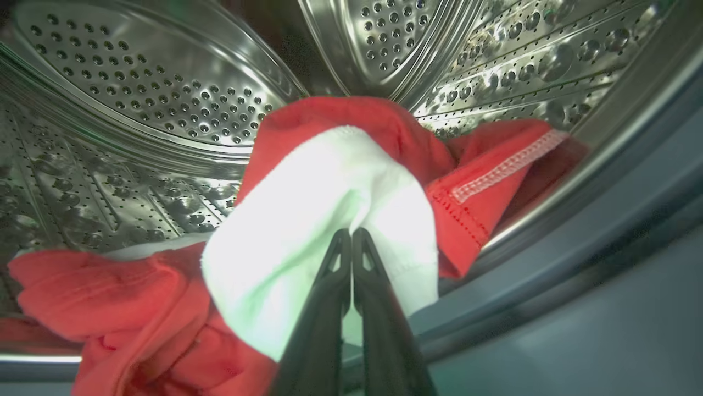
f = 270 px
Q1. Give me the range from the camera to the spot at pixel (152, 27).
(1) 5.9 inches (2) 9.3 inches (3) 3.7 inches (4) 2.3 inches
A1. 2

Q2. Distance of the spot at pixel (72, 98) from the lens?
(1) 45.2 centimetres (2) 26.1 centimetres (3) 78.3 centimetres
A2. 2

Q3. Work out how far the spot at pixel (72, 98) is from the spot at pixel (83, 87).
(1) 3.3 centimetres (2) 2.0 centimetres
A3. 2

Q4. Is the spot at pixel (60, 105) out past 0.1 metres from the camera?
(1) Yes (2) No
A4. 1

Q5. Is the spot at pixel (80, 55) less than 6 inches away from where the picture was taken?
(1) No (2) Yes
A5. 1

